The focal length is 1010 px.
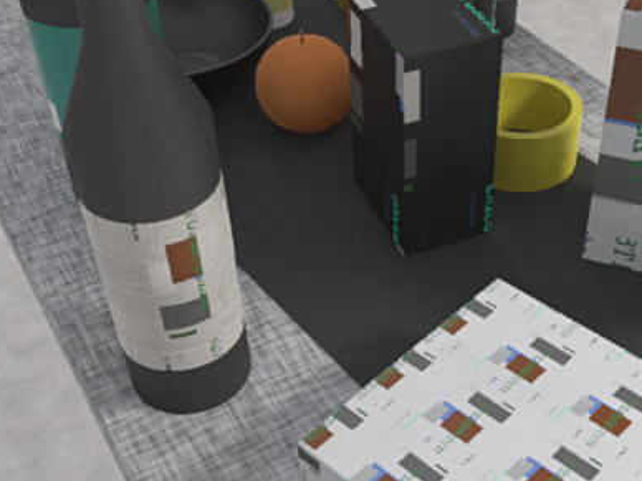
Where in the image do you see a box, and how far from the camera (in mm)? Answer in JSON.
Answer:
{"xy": [424, 108], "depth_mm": 636}

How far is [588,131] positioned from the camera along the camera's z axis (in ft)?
2.69

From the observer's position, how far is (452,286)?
68.6 centimetres

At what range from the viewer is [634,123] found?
618mm

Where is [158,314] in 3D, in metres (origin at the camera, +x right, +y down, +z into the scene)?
(-0.090, 0.041, 0.560)

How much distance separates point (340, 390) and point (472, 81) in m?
0.21

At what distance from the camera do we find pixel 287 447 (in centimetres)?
59.1

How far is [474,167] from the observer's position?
682 mm

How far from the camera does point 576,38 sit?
2636 mm

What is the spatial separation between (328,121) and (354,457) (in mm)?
365

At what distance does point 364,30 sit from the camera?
663mm

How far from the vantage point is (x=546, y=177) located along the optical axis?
2.479ft

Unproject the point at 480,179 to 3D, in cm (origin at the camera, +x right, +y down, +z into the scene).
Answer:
(10.9, -4.2, 69.0)

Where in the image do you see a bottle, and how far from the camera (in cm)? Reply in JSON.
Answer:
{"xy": [149, 180], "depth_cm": 50.2}
